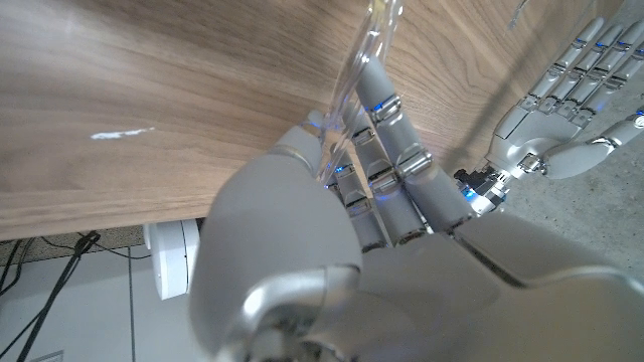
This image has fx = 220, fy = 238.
Could you estimate how far the point at x=120, y=287 is from the camera? Roughly is fine. -> 934 millimetres
What's the length of the vector from the point at x=120, y=287 to the point at x=535, y=187? Roughly is fine. -> 1547 millimetres
Which would the camera see as farther away: the point at x=108, y=298 or the point at x=515, y=169? -> The point at x=108, y=298
Which is the more faraway one, the point at x=433, y=111 or the point at x=438, y=185? -> The point at x=433, y=111
Find the depth of the point at x=324, y=74. Roughly is fine. -> 180 millimetres
Give me the depth of the point at x=535, y=187. Roughly is fine. -> 655 millimetres
